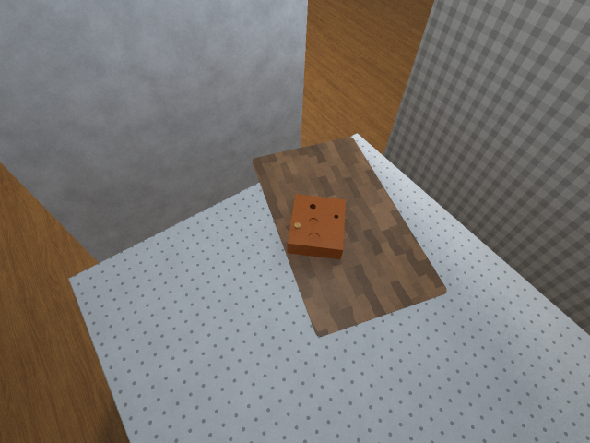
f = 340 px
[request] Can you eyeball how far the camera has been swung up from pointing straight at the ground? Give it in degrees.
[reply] 34 degrees
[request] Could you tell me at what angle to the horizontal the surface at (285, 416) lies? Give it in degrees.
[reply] 0 degrees
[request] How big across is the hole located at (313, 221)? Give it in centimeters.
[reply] 2 centimeters
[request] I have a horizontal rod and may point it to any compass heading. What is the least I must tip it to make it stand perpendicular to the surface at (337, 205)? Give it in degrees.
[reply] 90 degrees
